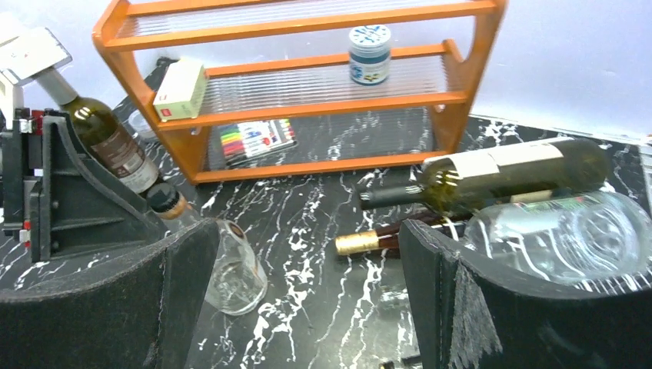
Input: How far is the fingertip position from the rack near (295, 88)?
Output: 44cm
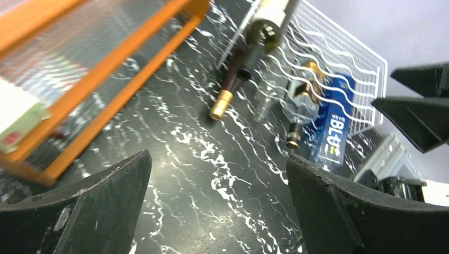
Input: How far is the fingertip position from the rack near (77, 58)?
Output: 26cm
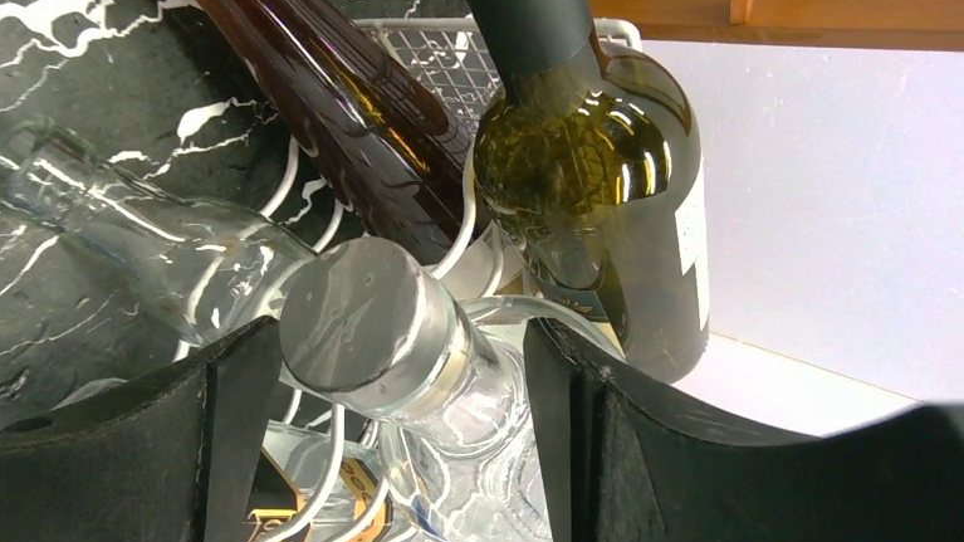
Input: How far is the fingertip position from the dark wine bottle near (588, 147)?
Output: 7cm
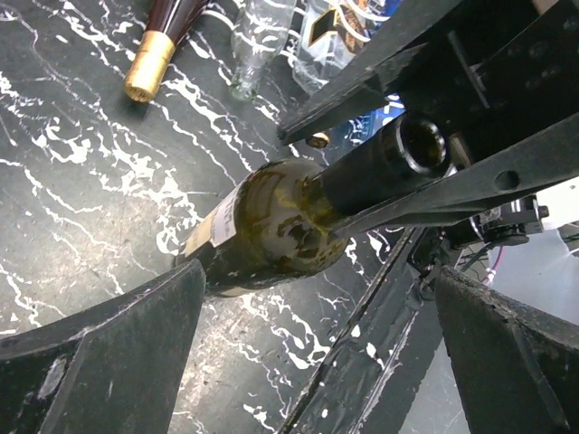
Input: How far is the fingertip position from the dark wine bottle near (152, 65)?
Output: 31cm
